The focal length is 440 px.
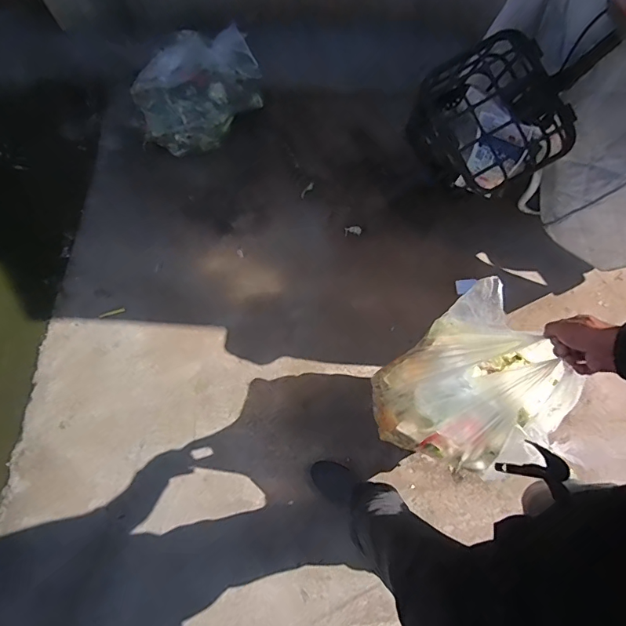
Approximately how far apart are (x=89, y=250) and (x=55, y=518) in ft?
3.096

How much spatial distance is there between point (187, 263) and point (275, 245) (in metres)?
0.347

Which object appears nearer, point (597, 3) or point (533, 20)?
point (597, 3)

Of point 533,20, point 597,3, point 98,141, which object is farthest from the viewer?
point 98,141

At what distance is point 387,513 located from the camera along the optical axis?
33.28 inches

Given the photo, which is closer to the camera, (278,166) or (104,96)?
(278,166)

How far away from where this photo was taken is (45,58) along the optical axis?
73.51 inches

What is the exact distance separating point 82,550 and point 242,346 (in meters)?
0.796

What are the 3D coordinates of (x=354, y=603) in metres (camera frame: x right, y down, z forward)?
(0.122, 0.858, 1.296)

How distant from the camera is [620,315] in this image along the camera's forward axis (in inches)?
63.04

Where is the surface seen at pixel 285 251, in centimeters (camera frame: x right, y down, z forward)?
(-10.8, -24.6, 175.7)

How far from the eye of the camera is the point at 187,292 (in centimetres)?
164.8

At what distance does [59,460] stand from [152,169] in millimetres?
1104

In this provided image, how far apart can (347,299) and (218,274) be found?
0.517 metres

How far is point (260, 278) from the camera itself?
166.6cm

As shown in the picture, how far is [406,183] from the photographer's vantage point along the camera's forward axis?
1.742 meters

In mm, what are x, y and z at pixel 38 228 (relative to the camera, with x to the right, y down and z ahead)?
(-1085, -334, 1738)

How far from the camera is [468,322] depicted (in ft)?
3.394

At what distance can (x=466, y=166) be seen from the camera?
101.4 cm

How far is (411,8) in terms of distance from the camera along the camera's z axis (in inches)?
59.38

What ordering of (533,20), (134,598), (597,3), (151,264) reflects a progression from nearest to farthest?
(597,3) < (533,20) < (134,598) < (151,264)

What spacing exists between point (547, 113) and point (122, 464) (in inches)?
62.93
